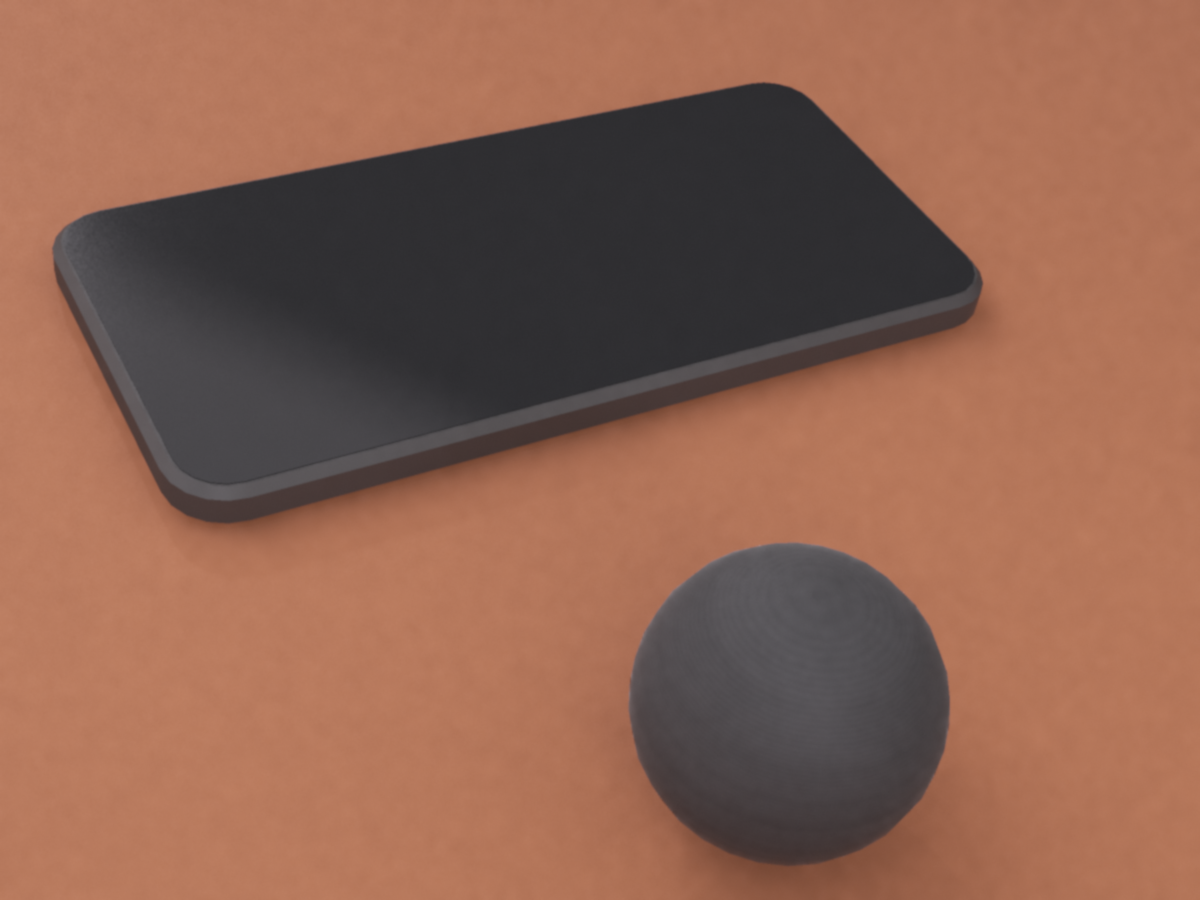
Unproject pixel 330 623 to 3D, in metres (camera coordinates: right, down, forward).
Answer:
(-0.040, 0.026, 0.283)

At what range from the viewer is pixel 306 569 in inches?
11.43

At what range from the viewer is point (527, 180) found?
35.7 cm

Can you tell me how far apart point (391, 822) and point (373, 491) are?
0.064 m

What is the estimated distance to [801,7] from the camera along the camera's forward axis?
1.419 ft

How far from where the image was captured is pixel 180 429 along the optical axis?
29.7 cm

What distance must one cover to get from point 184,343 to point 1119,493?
0.525 feet

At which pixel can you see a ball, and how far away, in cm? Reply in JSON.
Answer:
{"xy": [789, 704], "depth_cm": 23.4}

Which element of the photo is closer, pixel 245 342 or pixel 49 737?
pixel 49 737

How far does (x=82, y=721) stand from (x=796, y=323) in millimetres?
142

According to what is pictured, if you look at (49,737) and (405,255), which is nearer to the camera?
(49,737)

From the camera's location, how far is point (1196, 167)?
40.4cm

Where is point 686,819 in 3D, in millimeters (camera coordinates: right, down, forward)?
(11, 48, 247)

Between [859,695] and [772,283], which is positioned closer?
[859,695]

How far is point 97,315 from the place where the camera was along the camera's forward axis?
1.032 feet

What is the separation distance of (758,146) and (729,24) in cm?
6.0

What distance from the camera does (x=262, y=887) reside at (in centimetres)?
24.9

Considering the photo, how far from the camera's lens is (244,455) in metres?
0.295
